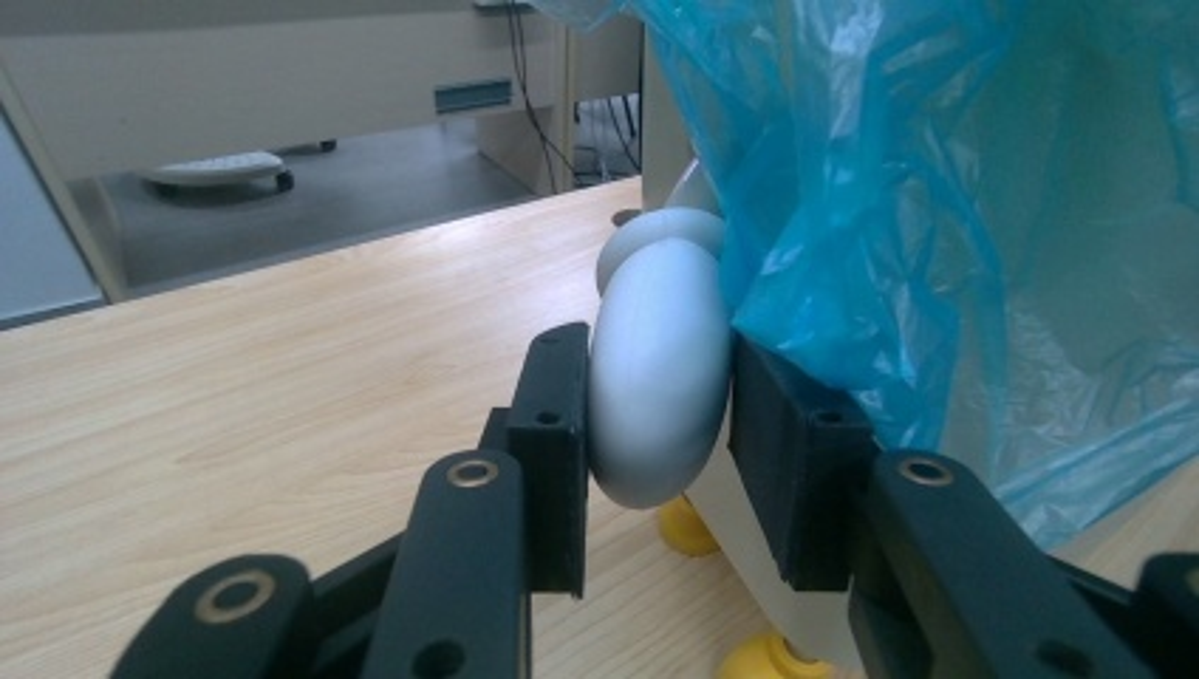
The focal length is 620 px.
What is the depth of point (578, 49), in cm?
163.1
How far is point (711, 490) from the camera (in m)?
0.22
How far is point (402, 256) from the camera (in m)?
0.51
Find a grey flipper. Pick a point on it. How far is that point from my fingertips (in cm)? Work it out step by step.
Where the fingertips would meet: pixel (653, 380), depth ≈ 11.4 cm
Grey flipper: pixel (657, 374), depth ≈ 8.7 cm
Forward = object depth - fingertip depth = 8.7 - 11.4 = -2.7 cm
Right of the fingertips ≈ -0.2 cm
Down from the fingertips ≈ -0.3 cm
Distance = √(forward² + right² + down²) = √((-2.7)² + (-0.2)² + (-0.3)²) = 2.7 cm
